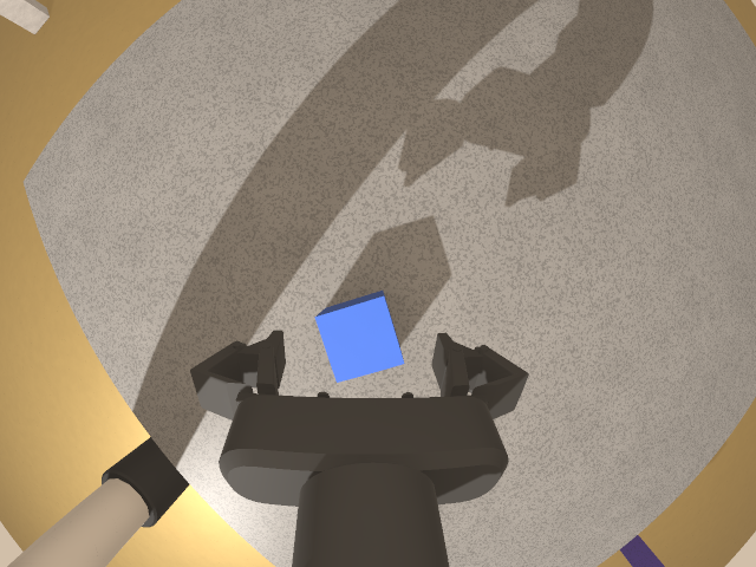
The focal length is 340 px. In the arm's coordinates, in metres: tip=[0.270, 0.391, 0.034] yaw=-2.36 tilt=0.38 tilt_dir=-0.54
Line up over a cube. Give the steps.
Cube: at (359, 337)
Where the gripper would land: (363, 332)
Error right in the picture ≈ -0.003 m
Error up in the picture ≈ -0.003 m
Picture right, in the arm's axes = (cos(yaw), sin(yaw)) = (cos(-2.36), sin(-2.36)) = (-0.710, -0.704)
Picture up, in the arm's axes = (-sin(yaw), cos(yaw)) = (0.704, -0.710)
Move = error right × picture right + error up × picture up = -0.003 × (-0.710, -0.704) + (-0.003) × (0.704, -0.710) = (0.000, 0.004) m
Goal = tip + move = (0.270, 0.391) + (0.000, 0.004) = (0.270, 0.395) m
Length of the move = √(0.000² + 0.004²) = 0.004 m
Lined up before the move (within 0.02 m)? 0.004 < 0.02, so yes
